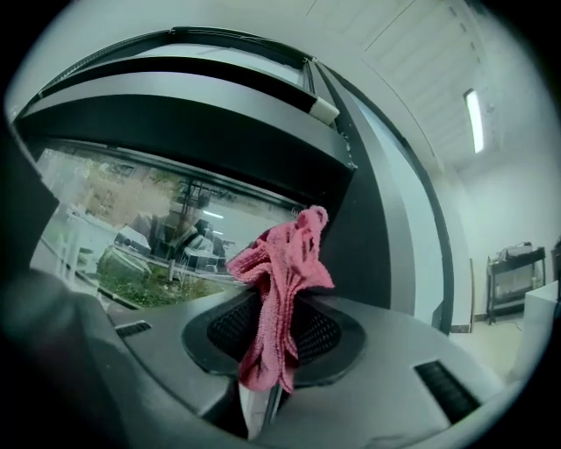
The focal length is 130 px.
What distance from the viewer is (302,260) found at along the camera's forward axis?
0.297ft

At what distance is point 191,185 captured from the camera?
13.6 centimetres

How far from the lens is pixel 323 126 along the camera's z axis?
116mm

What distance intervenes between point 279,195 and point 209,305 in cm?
13.1

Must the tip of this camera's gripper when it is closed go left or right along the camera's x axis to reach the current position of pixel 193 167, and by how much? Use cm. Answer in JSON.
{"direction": "left", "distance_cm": 8.9}

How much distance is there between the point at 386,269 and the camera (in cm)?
6.5

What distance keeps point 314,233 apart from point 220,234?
10.0 cm

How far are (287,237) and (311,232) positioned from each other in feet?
0.058

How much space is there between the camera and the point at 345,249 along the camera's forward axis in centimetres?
9.8

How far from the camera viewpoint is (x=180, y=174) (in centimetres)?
13.1

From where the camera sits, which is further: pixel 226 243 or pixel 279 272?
pixel 226 243

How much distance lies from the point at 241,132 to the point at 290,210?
0.346 feet

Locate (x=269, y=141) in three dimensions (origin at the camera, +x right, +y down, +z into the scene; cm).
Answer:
(-0.7, -6.6, 9.6)

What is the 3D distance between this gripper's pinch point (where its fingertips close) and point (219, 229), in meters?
0.081

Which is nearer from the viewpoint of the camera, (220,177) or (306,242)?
(306,242)

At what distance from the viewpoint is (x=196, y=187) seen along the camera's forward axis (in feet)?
0.451

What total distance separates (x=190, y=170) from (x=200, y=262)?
0.341 feet

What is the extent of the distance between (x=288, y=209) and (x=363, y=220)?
0.310 feet

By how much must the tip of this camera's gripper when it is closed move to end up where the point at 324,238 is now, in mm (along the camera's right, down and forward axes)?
(52, -38, 17)

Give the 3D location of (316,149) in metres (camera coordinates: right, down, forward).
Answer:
(0.031, -0.061, 0.097)

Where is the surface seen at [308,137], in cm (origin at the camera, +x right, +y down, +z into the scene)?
(2.5, -7.2, 9.7)

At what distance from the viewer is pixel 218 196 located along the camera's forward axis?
14.5 cm

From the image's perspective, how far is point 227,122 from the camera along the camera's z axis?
8.2 centimetres

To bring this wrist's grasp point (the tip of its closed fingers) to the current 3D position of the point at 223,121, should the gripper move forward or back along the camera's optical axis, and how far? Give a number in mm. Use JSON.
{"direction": "back", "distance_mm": 25}

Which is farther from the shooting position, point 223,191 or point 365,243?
point 223,191
